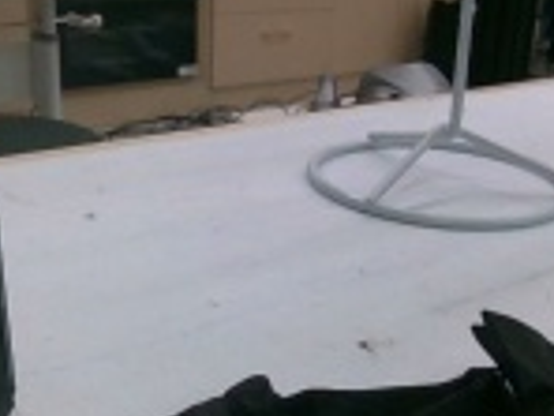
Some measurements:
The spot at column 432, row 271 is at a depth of 327 millimetres.
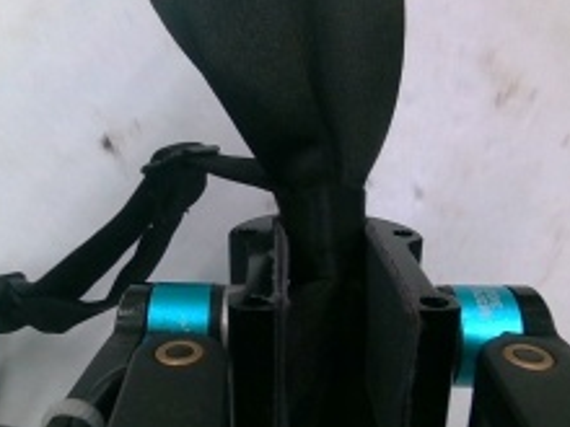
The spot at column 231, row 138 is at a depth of 164 millimetres.
